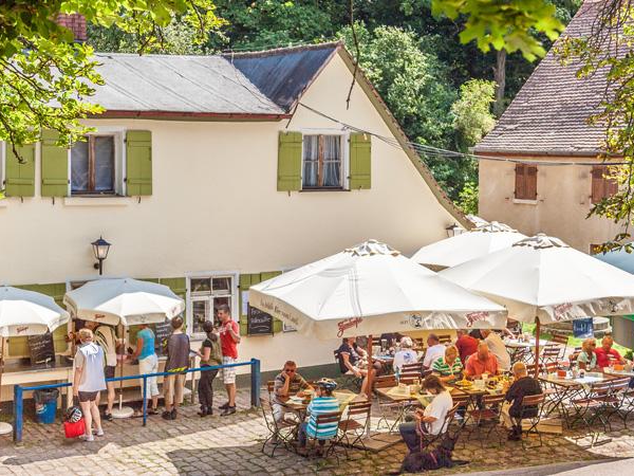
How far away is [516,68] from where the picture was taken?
42.6m

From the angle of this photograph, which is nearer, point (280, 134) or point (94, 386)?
point (94, 386)

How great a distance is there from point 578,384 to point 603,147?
3.91 m

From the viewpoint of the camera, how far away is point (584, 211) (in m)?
29.1

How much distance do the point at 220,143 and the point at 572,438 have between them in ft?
25.3

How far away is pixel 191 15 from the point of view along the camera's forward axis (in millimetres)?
11484

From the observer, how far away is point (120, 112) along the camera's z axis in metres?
18.0

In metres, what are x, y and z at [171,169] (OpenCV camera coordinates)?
(-2.47, -1.16, 19.00)

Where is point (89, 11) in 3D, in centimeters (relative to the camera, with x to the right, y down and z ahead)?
(-174, -174, 854)

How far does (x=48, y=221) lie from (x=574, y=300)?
8.31 meters

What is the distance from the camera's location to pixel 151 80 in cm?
1985

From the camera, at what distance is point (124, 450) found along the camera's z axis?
15.2 metres

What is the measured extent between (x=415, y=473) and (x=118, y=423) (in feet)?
16.2

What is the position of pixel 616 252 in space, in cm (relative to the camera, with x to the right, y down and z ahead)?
(614, 29, 2318)

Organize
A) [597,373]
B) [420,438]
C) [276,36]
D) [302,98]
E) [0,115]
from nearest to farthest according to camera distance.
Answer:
[0,115]
[420,438]
[597,373]
[302,98]
[276,36]

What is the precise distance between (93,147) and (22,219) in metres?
1.76

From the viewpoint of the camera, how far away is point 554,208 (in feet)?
98.7

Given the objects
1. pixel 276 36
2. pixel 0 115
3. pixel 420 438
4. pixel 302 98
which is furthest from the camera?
pixel 276 36

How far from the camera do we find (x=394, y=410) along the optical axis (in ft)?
58.6

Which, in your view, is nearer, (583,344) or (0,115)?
(0,115)

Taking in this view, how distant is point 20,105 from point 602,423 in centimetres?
1010

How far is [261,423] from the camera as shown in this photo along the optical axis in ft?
55.3

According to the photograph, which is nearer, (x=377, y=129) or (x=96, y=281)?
(x=96, y=281)
